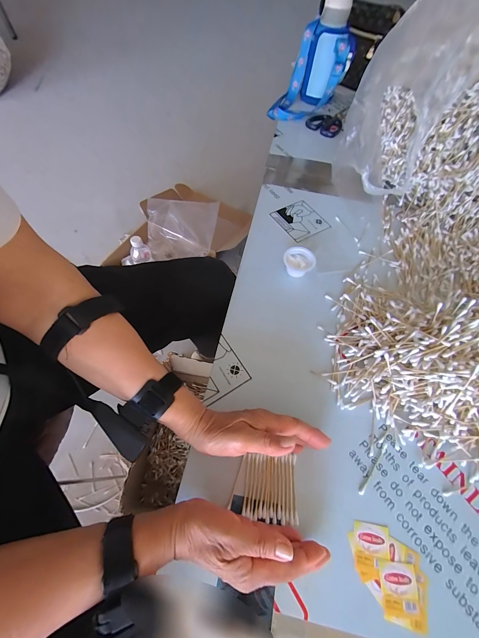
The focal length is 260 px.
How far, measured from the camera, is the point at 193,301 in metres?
0.460

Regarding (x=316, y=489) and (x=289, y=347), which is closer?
(x=316, y=489)

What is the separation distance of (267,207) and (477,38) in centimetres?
39.4

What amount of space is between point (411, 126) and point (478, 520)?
2.012 ft

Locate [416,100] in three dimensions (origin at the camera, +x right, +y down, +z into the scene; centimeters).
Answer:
(31.5, -39.0, 46.6)

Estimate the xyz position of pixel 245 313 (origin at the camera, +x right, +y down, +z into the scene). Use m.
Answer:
(0.011, -0.009, 0.439)

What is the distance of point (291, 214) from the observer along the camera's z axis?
1.768 ft

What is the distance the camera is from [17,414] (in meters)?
0.328

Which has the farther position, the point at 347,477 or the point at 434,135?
the point at 434,135

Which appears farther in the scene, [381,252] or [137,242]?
[137,242]

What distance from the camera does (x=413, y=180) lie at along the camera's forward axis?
1.658 feet

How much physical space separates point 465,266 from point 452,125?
0.796 ft

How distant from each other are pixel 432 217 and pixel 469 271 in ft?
0.417

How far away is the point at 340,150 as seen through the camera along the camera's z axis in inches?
22.85

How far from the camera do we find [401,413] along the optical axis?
0.358m

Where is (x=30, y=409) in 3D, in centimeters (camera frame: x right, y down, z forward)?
(-27.2, 11.8, 34.0)

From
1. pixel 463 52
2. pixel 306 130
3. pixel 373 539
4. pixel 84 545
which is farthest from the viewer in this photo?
pixel 306 130

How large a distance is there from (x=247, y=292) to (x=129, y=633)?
39.7 cm

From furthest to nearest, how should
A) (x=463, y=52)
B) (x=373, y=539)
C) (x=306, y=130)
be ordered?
(x=306, y=130) → (x=463, y=52) → (x=373, y=539)

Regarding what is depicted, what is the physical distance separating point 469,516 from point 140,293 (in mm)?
532

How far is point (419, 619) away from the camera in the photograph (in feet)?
0.873

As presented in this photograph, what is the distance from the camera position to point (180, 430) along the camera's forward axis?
28.0 centimetres

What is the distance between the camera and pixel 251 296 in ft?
1.489
